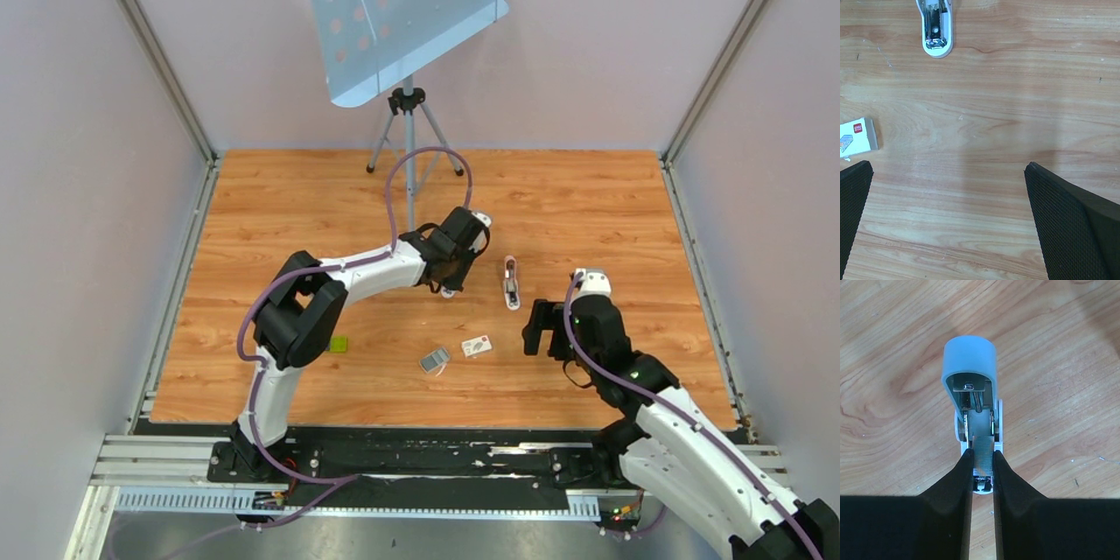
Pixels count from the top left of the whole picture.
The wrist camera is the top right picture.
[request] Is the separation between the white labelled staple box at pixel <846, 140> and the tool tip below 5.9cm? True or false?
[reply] false
